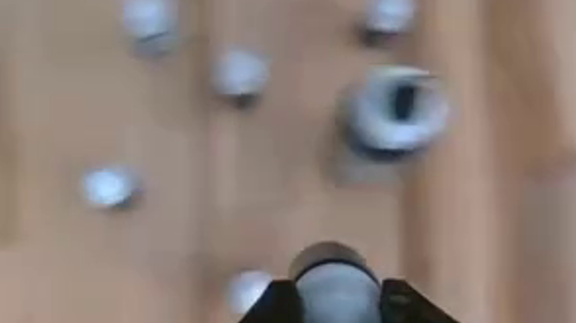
Input: From where this photo was taken, how far away is the surface at (394, 83), in centimeters? Roughly is fine.
Output: Approximately 22 centimetres
Input: Which object, the surface at (308, 294) or the surface at (75, 233), has more distance to the camera?
Output: The surface at (75, 233)
Input: Quick one: depth of the surface at (463, 290), in centimeters? Roughly is fine.
Output: Approximately 31 centimetres
Input: Measure the straight-line distance from the surface at (75, 233) to the surface at (394, 83). (Unit: centimeters) Roughly is fine.
Output: Approximately 17 centimetres
